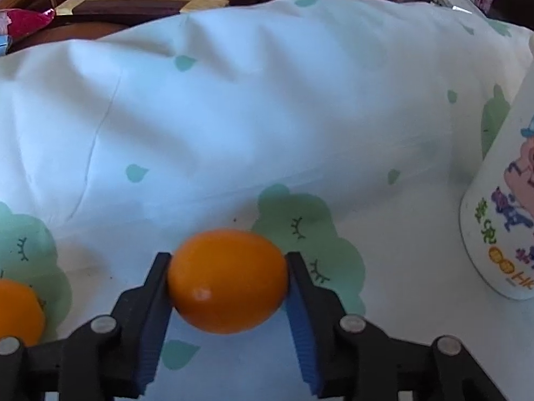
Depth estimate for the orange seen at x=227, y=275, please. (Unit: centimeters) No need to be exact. 9
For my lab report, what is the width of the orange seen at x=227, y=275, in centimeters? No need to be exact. 4
